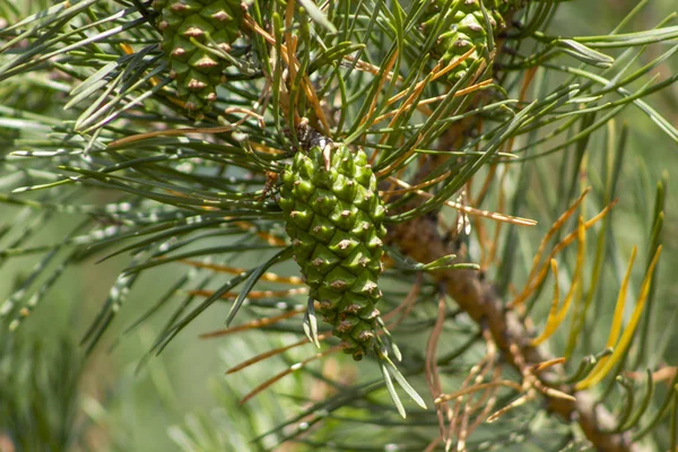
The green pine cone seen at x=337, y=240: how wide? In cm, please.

2.0

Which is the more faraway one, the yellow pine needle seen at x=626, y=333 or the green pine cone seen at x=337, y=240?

yellow pine needle

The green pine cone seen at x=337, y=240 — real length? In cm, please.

4.7

